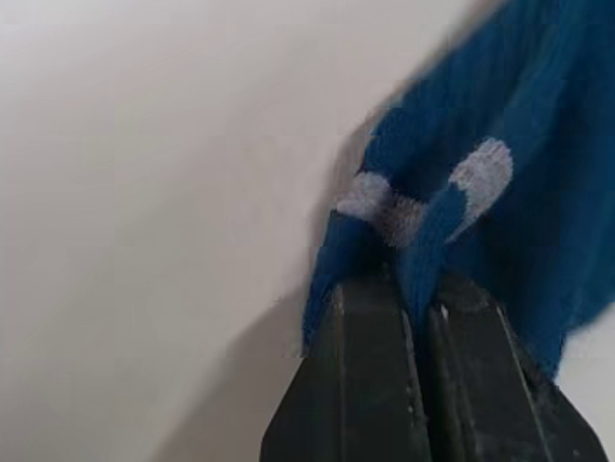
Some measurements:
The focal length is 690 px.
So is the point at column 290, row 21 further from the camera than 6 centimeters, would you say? Yes.
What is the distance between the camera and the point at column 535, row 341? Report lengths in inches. Roughly 4.0 inches from the viewpoint.
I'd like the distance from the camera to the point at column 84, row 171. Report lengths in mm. About 89 millimeters from the camera.
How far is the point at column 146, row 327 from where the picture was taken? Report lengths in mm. Depth: 87 millimeters.
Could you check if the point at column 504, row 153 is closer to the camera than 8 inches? Yes.
